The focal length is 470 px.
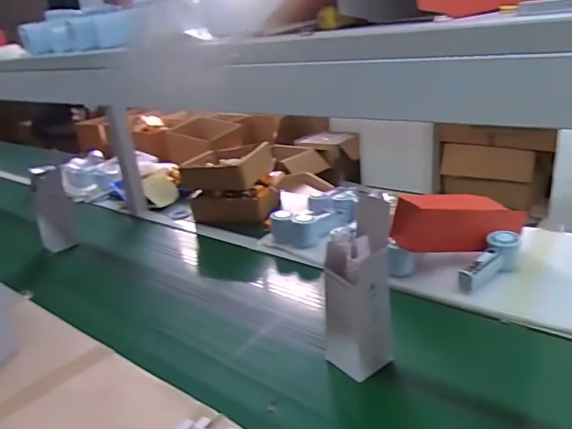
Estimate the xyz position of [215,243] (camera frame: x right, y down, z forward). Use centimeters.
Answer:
(-18.7, 7.7, 124.9)

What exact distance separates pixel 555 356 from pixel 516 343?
0.250 ft

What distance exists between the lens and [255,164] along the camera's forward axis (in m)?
1.220

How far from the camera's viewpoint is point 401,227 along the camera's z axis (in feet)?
2.831

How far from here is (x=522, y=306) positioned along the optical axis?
0.766m

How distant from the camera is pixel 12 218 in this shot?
1.131 m

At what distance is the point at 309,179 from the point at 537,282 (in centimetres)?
207.1

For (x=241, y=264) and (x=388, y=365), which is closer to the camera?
(x=388, y=365)

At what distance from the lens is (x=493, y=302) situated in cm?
77.2

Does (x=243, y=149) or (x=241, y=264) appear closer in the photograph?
(x=241, y=264)

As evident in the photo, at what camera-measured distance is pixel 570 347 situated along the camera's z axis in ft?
3.158

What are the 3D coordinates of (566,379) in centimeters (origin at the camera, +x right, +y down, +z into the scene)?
(57.4, 33.7, 95.7)

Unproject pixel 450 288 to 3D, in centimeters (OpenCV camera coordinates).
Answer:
(28.8, 13.0, 81.9)

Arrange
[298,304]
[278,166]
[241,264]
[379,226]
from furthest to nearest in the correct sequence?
1. [278,166]
2. [241,264]
3. [298,304]
4. [379,226]

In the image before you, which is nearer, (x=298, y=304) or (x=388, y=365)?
(x=388, y=365)

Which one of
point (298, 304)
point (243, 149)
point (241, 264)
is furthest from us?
point (243, 149)

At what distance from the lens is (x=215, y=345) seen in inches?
30.02

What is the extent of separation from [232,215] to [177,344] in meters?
0.474

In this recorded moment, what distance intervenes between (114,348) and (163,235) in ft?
1.937

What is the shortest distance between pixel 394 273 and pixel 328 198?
0.357 m

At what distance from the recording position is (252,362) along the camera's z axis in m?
0.717

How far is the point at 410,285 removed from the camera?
0.823 metres

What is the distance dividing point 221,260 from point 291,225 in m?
0.284
